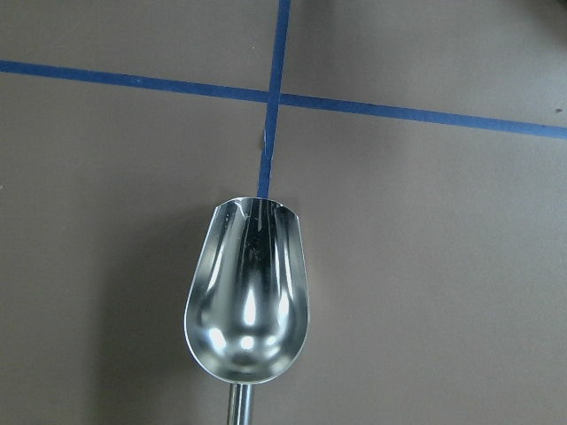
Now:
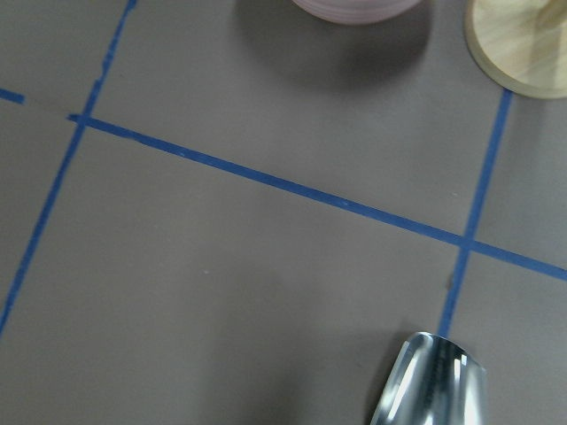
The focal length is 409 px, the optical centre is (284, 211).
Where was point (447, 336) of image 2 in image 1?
[267, 196]
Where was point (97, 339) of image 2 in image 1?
out of view
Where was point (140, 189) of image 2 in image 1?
out of view
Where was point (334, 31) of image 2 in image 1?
out of view
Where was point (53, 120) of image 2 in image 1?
out of view
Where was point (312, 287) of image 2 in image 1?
[121, 177]
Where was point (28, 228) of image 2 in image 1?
out of view
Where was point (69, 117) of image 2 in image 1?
out of view
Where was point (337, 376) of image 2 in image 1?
[165, 261]
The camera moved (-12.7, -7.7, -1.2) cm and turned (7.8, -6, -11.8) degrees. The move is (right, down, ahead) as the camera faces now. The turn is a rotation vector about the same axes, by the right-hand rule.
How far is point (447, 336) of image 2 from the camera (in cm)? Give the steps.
Match in image 1: (267, 196)
Lens distortion: small
Corrected for the turn = (267, 196) rotated by (-7.8, 6, 11.8) degrees = (307, 253)
Shift in x = 307 - 447 = -140 px
Pixels from centre = 307 - 284 = 23 px
Depth = (focal length × move right - pixels from centre × move ahead) / shift = (409 × (-12.7) - 23 × (-1.2)) / (-140) = (-5194.3 - (-27.6)) / (-140) = -5166.7 / (-140) = 36.9 cm
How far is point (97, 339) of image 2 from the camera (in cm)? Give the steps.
Match in image 1: out of view, so can't triangulate
Estimated depth ≈ 39.2 cm
